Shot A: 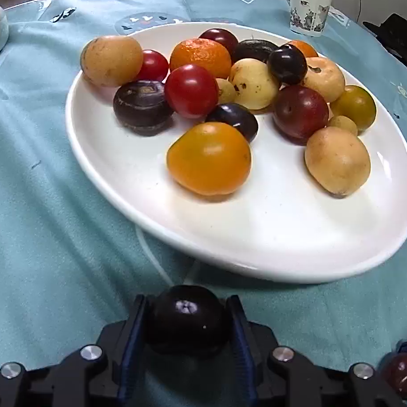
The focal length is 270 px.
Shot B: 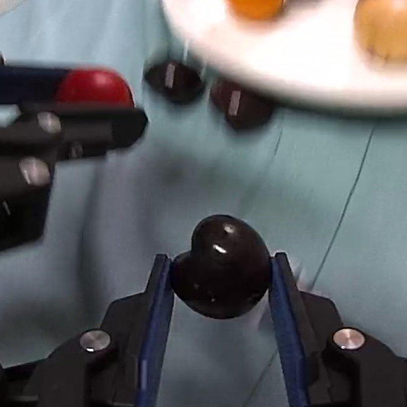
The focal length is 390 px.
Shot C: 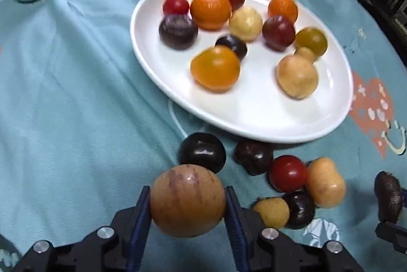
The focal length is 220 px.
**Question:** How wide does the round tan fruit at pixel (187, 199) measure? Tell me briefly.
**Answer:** 37mm, roughly.

